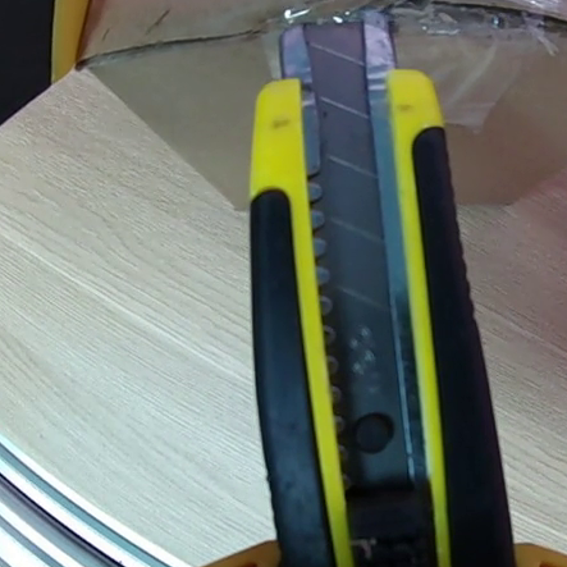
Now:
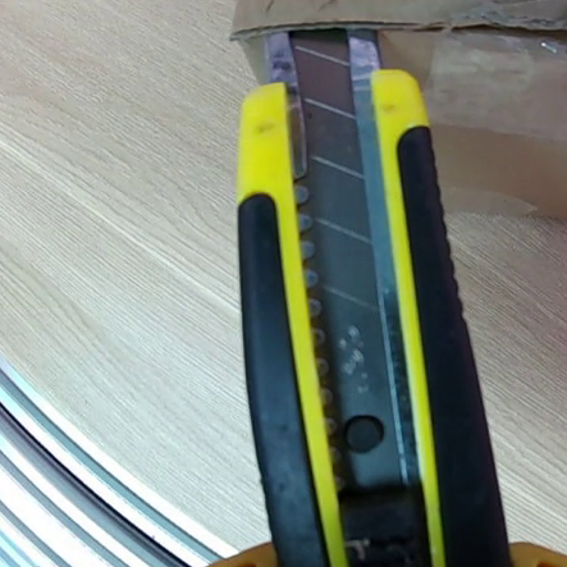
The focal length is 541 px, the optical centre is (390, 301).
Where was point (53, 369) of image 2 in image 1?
[8, 407]
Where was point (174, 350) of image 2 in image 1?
[114, 378]
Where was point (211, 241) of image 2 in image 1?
[138, 269]
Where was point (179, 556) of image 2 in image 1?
out of view
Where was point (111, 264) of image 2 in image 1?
[50, 300]
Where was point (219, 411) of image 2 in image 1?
[162, 434]
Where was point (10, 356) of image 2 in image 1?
out of view
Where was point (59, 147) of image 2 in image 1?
out of view
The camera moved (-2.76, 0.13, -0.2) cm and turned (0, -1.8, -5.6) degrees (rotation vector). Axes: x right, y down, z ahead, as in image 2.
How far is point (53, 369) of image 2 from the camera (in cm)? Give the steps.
Same point in image 1: (8, 407)
Lens distortion: too large to triangulate
Depth by eye ~ 23.6 cm
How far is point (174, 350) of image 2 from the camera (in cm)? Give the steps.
Same point in image 1: (114, 378)
Lens distortion: too large to triangulate
Depth by eye ~ 24.1 cm
